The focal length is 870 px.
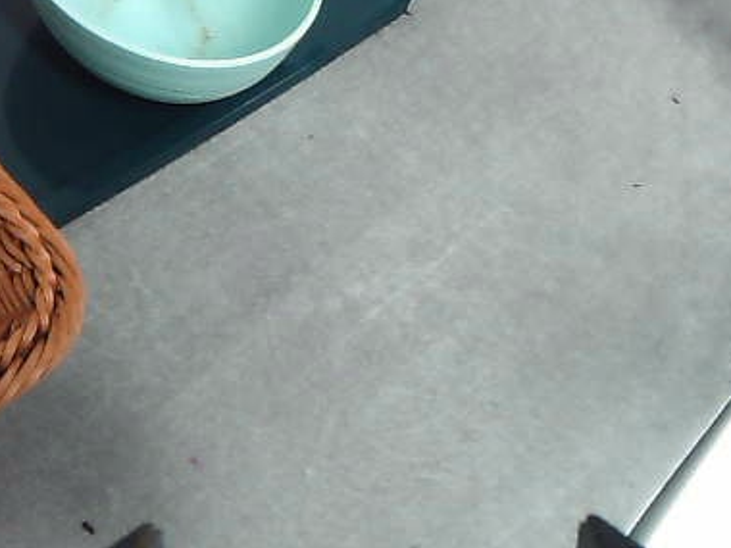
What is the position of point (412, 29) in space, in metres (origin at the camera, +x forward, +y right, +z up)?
(0.460, 0.024, 0.125)

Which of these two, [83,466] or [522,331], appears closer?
[83,466]

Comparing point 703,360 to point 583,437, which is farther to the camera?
point 703,360

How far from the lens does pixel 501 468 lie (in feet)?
1.194

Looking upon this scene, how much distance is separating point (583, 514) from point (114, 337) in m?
0.208

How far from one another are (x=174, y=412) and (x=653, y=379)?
0.226m

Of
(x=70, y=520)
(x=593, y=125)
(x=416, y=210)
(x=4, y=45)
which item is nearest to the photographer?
(x=70, y=520)

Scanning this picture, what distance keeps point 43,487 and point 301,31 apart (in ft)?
0.645

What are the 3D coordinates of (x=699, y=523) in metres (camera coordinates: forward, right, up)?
(0.387, 0.150, -0.113)

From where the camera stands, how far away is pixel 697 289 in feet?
1.472

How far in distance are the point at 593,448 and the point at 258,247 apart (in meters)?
0.172

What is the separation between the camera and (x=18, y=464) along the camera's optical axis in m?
0.300

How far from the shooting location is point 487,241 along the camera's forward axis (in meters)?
0.415

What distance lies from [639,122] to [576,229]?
0.093 meters

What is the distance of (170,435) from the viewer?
32.2cm

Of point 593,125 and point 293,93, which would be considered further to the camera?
point 593,125

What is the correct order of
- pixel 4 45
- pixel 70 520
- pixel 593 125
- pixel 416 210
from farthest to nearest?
pixel 593 125, pixel 416 210, pixel 4 45, pixel 70 520

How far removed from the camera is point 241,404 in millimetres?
337

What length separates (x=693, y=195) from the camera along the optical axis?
479mm

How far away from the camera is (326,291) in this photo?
373 millimetres

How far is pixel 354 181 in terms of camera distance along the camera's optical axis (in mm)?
405

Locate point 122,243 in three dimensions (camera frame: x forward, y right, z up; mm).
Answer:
(350, -97, 12)

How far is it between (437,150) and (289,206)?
0.284ft
